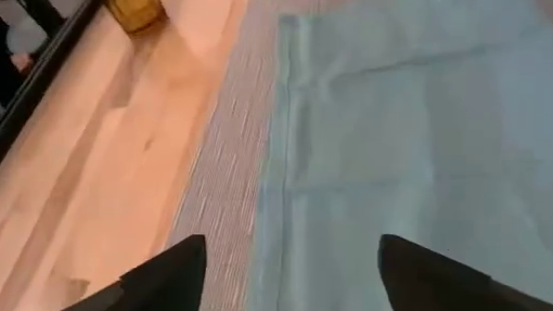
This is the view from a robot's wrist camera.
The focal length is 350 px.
please estimate depth for the teal cloth at 437,142
Answer in millimetres. 257 millimetres
Gripper needs to face the teal cloth at 437,142. What's the shift across and up/down (millimetres)? 119 millimetres right and 0 millimetres up
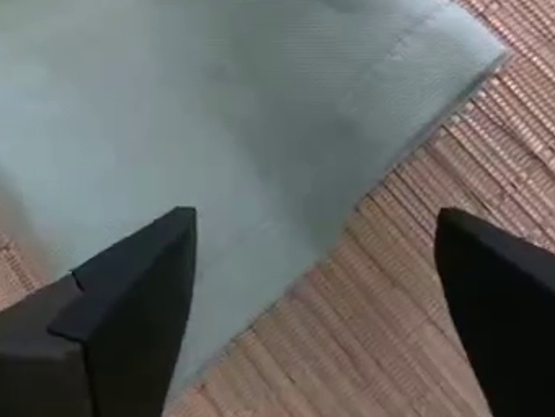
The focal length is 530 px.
please estimate depth for the cloth at 137,43
Answer in millimetres. 146 millimetres
Gripper needs to face the cloth at 137,43. What's the shift across and up/down (millimetres)? 51 millimetres left and 32 millimetres up
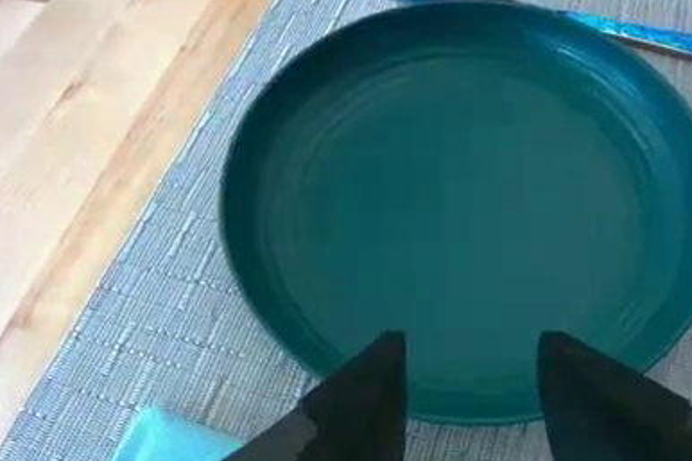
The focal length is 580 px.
please estimate depth for the plate at 474,185
Answer in millimetres. 271 millimetres
